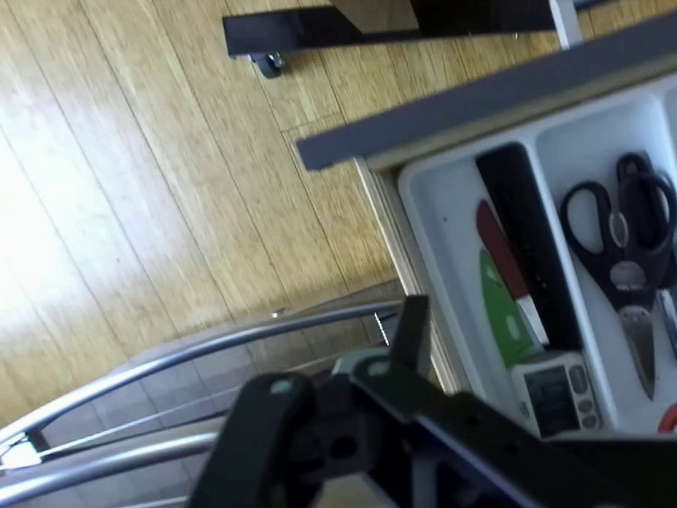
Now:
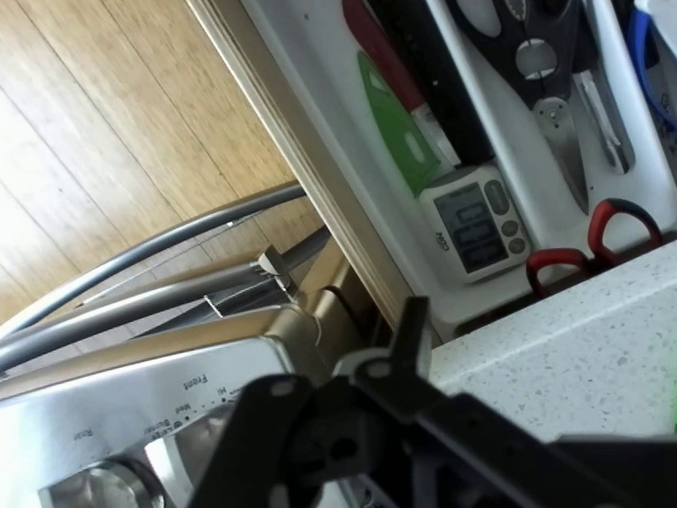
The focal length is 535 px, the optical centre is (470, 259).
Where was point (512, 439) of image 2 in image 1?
on the gripper
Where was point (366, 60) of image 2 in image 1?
[486, 256]
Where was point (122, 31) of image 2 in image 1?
[211, 131]
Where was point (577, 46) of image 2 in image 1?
[665, 274]
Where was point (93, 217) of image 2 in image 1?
[141, 288]
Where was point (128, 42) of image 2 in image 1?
[213, 140]
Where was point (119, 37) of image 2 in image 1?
[206, 135]
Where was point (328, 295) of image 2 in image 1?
hidden
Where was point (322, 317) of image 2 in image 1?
hidden
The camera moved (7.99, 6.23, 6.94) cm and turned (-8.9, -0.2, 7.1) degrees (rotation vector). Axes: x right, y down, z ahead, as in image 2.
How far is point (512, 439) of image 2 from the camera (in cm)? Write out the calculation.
Same point in image 1: it moves with the camera, so can't triangulate
Depth by eye ≈ 8.7 cm
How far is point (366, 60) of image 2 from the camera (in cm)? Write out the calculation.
Same point in image 1: (486, 256)
Lens distortion: small
With the camera's turn undone = (486, 256) rotated by (8.9, 0.2, -7.1) degrees = (482, 170)
Shift in x = 482 − 366 = 116 px
Pixels from centre = 482 − 470 = 12 px
Depth = (focal length × move right − pixels from centre × move ahead) / shift = (535 × 7.99 − 12 × 6.94) / 116 = (4274.65 − 83.28) / 116 = 4191.37 / 116 = 36.1 cm
